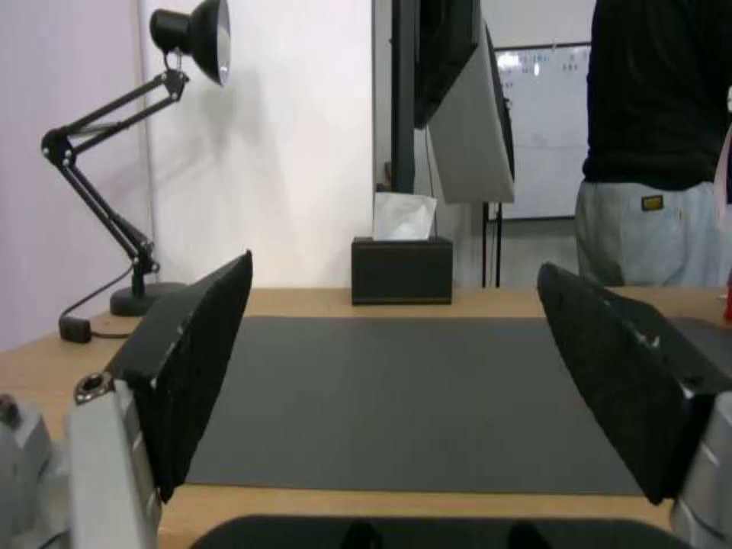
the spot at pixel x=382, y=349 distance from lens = 514 mm
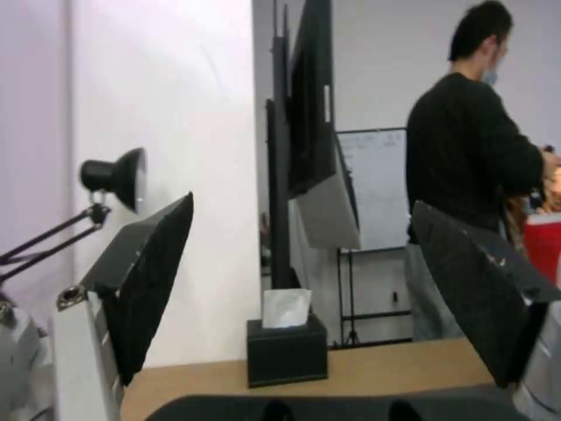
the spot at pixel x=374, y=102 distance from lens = 2955 mm
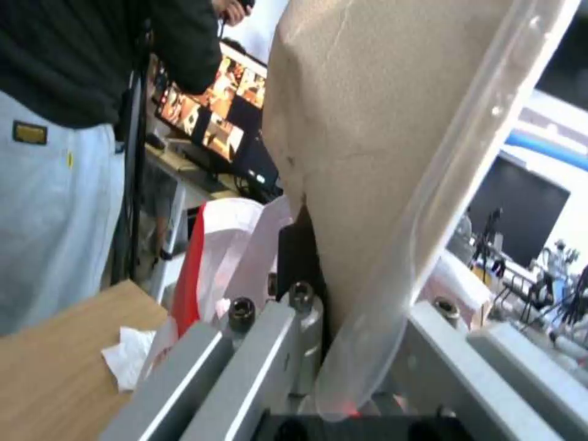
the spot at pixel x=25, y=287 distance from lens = 709 mm
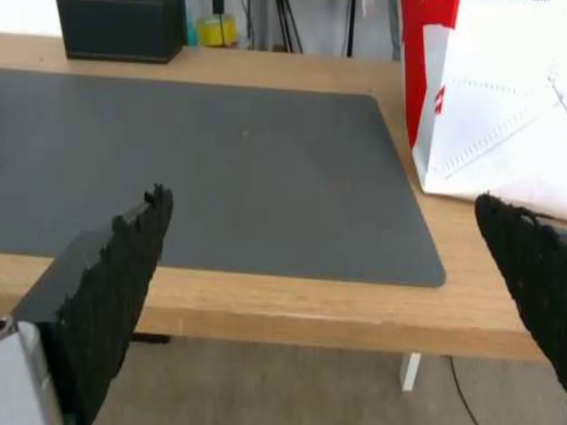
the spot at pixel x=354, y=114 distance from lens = 534 mm
